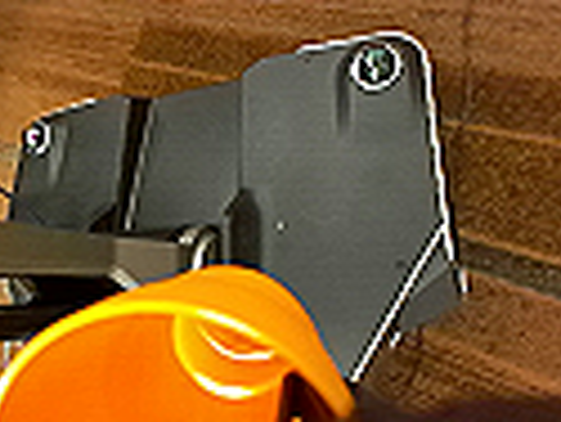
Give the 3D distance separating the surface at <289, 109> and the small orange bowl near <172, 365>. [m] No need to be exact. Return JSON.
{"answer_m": 0.39}
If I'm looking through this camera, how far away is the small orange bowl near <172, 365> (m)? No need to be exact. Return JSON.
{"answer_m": 0.16}
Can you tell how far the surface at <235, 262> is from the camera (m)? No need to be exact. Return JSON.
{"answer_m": 0.46}
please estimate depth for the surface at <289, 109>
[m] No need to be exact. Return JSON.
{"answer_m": 0.50}
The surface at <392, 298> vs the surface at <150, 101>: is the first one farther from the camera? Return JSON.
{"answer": false}
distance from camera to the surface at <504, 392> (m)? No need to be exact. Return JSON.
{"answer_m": 0.63}
